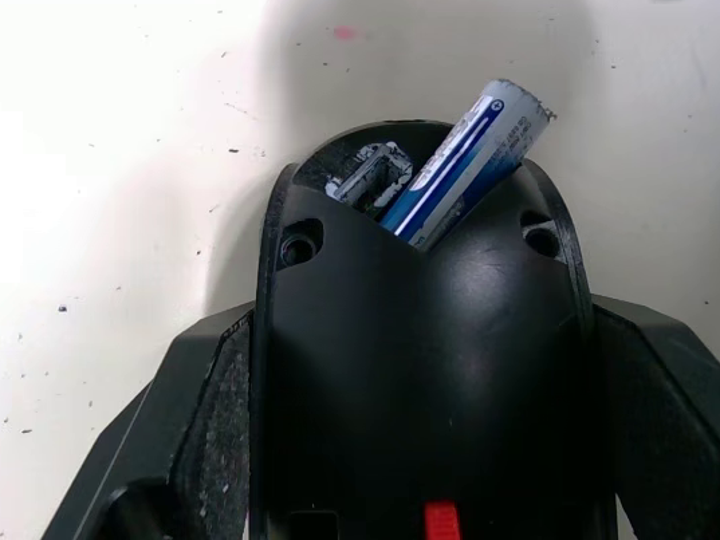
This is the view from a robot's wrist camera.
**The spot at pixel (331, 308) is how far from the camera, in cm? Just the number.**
8.3

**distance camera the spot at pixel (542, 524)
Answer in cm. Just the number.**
7.4

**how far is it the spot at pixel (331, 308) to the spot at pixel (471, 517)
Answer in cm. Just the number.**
3.6

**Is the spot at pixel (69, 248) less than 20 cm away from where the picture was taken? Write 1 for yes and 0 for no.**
1

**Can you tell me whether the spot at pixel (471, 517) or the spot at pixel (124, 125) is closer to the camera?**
spot at pixel (471, 517)

